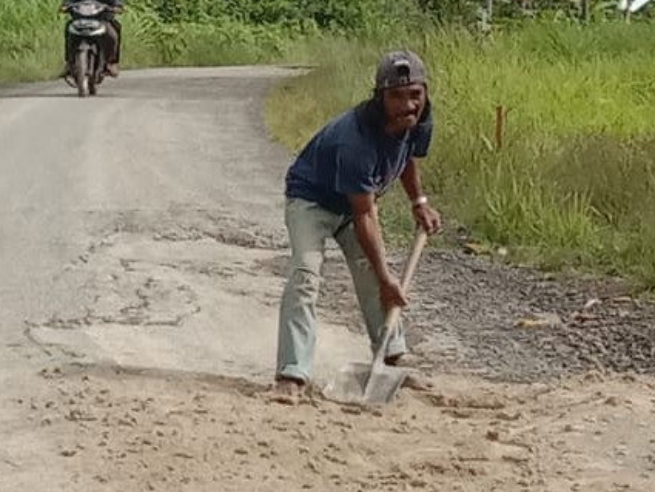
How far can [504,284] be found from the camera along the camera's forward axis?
27.1ft

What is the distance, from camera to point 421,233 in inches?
257

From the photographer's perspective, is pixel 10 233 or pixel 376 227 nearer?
pixel 376 227

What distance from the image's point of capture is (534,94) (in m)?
13.4

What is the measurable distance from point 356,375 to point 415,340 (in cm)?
94

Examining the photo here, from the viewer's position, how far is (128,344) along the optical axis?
657cm

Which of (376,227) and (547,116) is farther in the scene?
(547,116)

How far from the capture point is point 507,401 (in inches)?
239

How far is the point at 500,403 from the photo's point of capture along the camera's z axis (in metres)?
6.05

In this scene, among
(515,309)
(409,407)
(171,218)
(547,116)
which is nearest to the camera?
(409,407)

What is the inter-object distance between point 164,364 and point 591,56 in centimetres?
1130

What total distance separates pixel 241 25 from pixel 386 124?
2840cm

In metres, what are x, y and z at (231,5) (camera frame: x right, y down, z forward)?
(-2.07, -5.21, 35.97)

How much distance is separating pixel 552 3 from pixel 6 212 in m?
35.0

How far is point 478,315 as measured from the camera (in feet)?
24.8

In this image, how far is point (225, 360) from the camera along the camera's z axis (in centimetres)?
648

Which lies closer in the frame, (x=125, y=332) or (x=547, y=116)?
(x=125, y=332)

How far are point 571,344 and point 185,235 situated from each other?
257 cm

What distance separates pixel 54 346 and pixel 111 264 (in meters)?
1.62

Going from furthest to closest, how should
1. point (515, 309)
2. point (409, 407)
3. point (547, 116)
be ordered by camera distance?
point (547, 116) > point (515, 309) > point (409, 407)

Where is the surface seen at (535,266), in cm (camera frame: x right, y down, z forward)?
(106, 10, 864)

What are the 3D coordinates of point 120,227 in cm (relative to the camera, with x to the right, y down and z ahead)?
(-112, -10, 898)

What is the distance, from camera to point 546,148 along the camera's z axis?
34.1 feet
